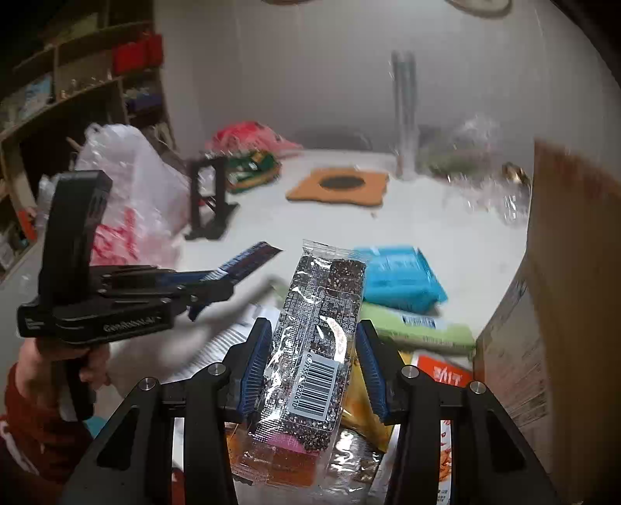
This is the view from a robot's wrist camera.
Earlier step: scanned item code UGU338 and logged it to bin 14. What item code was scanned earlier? UGU338
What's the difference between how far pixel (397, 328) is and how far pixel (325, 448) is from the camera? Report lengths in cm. around 9.0 cm
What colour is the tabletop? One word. White
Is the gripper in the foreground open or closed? Open, around the clear package
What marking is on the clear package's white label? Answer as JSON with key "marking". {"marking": "barcode"}
